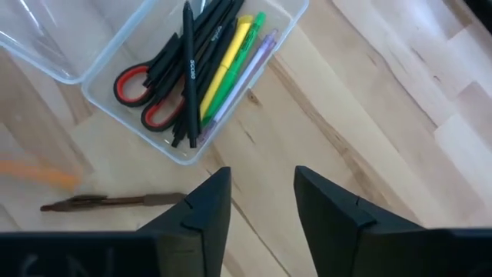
Prompt: What's the approach distance from the fingertips to the box at pixel (x=178, y=151)?
Response: 5.6 inches

Prompt: If you want to line up with the box at pixel (x=178, y=151), is it a left or a right move?
Response: left

